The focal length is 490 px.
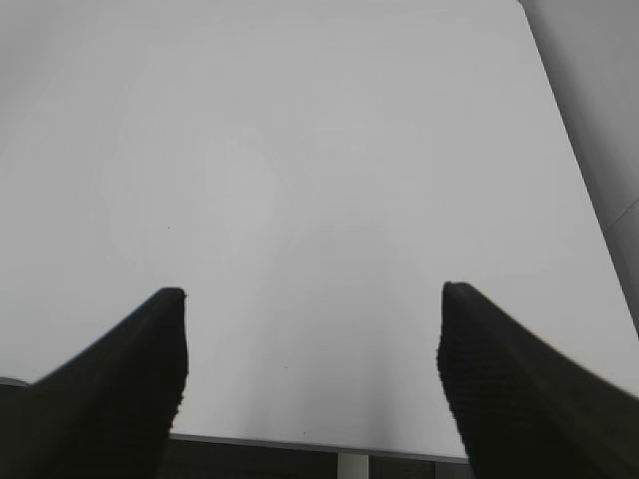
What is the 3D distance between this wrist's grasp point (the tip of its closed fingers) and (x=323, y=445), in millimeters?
222

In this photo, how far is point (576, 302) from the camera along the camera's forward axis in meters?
0.384

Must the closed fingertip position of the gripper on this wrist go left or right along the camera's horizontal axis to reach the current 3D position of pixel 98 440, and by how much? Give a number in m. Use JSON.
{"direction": "left", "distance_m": 0.032}

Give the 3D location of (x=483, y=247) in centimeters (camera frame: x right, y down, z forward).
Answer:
(13.4, 2.2, 40.7)

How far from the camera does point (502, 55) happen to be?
574mm

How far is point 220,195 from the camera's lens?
0.414 meters

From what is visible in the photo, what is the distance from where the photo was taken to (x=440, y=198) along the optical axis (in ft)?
1.428

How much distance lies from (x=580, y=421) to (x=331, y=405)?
0.273 m

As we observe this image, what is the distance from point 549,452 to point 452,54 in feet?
1.828

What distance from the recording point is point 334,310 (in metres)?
0.362

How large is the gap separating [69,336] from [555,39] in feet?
2.022

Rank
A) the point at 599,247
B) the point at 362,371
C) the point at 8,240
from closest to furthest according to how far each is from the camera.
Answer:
the point at 362,371
the point at 8,240
the point at 599,247

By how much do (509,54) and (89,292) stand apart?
1.671 ft

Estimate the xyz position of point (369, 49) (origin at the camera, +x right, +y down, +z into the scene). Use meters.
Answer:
(0.054, -0.195, 0.556)

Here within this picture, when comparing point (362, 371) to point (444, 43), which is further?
point (444, 43)

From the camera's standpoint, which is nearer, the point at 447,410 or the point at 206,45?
the point at 447,410

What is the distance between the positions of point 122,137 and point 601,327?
0.425 m

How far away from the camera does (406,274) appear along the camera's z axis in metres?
0.385

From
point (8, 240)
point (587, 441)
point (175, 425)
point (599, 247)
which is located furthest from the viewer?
point (599, 247)

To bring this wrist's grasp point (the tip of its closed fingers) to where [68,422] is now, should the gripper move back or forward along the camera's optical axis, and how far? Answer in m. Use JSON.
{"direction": "back", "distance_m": 0.054}

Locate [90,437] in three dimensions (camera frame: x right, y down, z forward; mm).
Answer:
(-33, 31, 71)

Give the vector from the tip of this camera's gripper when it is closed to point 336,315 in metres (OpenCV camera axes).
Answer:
(0.012, 0.044, 0.238)

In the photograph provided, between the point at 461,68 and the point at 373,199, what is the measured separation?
226mm

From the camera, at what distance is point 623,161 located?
47.7cm

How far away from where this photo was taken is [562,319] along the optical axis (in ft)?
1.228

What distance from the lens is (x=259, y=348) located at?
0.340 metres

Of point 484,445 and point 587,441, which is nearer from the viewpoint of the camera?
point 587,441
